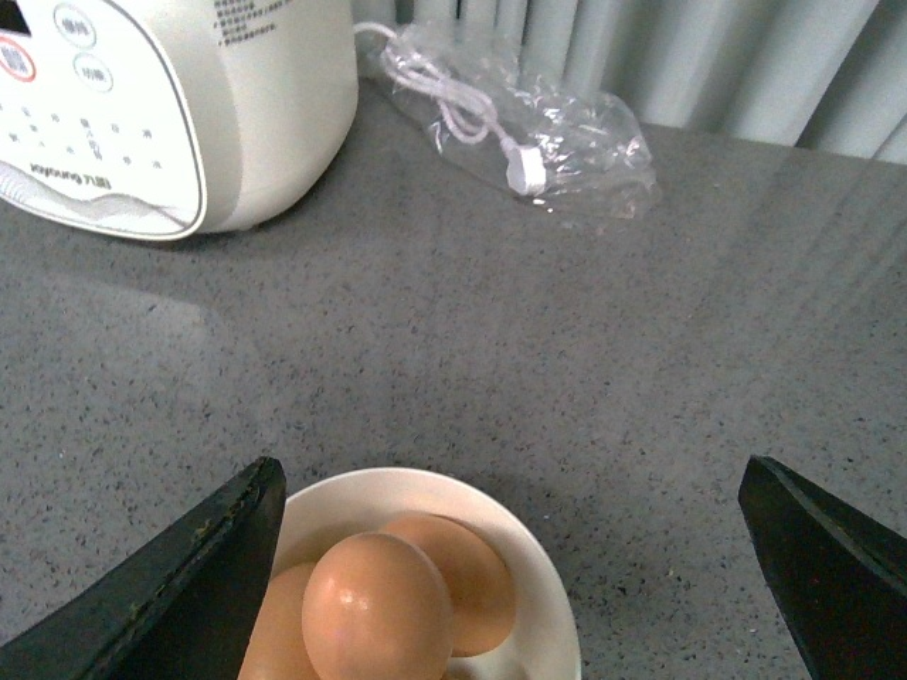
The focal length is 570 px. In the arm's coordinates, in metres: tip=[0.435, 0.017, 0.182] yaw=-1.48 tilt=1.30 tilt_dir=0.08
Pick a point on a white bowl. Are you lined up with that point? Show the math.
White bowl: pixel (342, 506)
Going straight down, the gripper lands at: (462, 627)
Error right in the image ≈ -0.042 m
Error up in the image ≈ 0.046 m
Image right, in the arm's axes = (cos(yaw), sin(yaw)) = (cos(-1.48), sin(-1.48)) = (0.091, -0.996)
Image up, in the arm's axes = (-sin(yaw), cos(yaw)) = (0.996, 0.091)
Move = error right × image right + error up × image up = -0.042 × (0.091, -0.996) + 0.046 × (0.996, 0.091) = (0.042, 0.046) m
Target = tip + move = (0.435, 0.017) + (0.042, 0.046) = (0.477, 0.063) m
Distance to move = √(0.042² + 0.046²) = 0.062 m
Lined up (within 0.02 m)? 0.062 ≥ 0.02, so no
